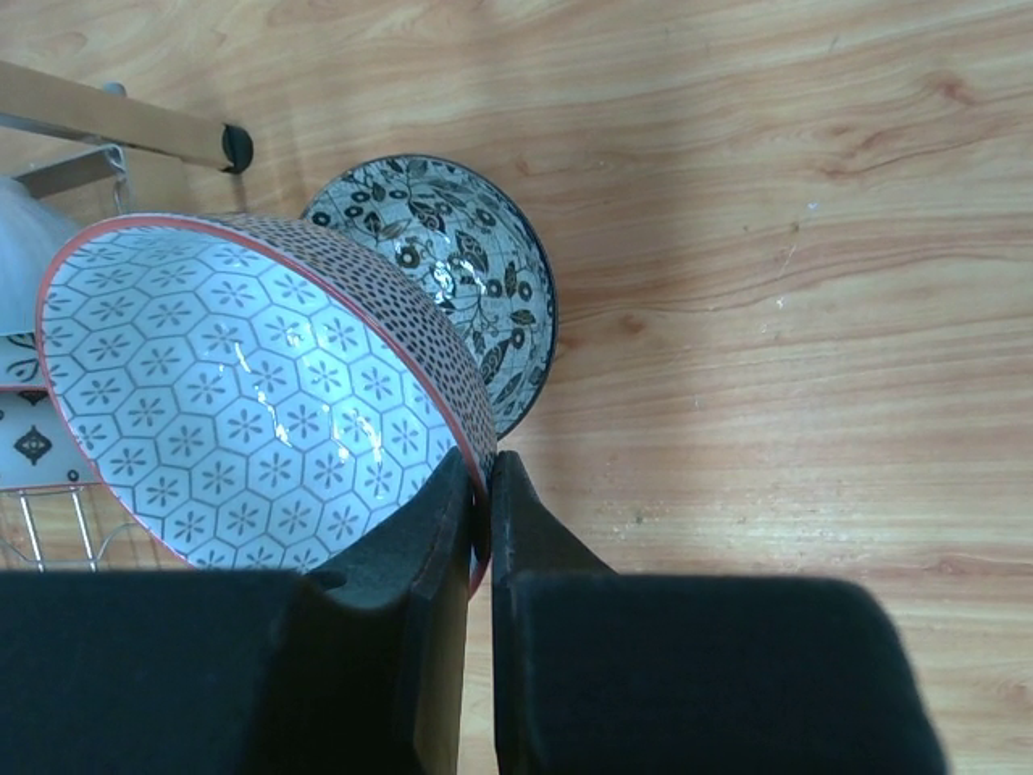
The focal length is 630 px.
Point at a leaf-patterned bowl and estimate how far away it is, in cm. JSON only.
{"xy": [470, 260], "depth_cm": 27.6}
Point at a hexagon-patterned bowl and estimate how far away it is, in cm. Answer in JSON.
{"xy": [244, 406], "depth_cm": 17.3}
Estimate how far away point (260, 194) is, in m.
0.316
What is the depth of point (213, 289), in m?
0.156
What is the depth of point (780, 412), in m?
0.260
